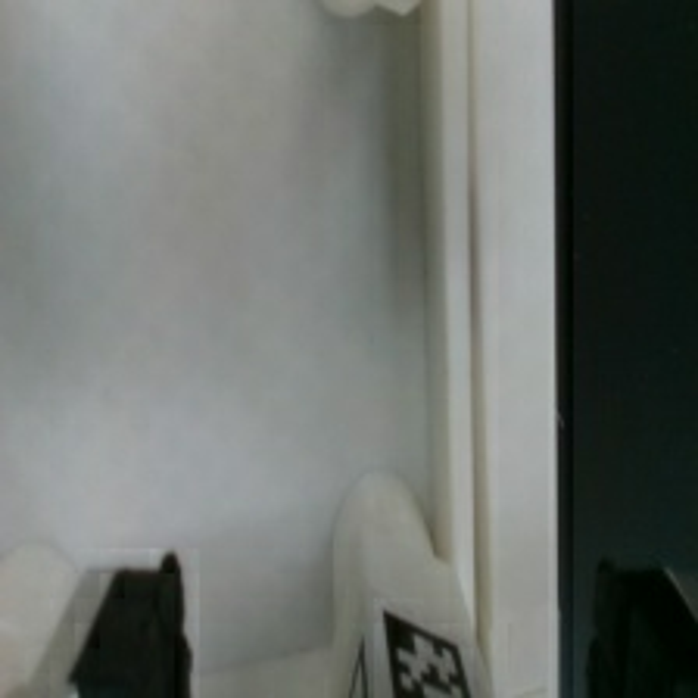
Q1. So how far away from us is point x=369, y=378 in this picture?
A1. 0.159 m

Q2. Could you tell me how far apart point x=543, y=456 and point x=303, y=537 really are?
A2. 0.078 m

Q3. Please tell me the depth of point x=285, y=624 as seen from the camera.
A3. 0.171 m

Q4. Report the depth value at point x=543, y=456.
A4. 0.141 m

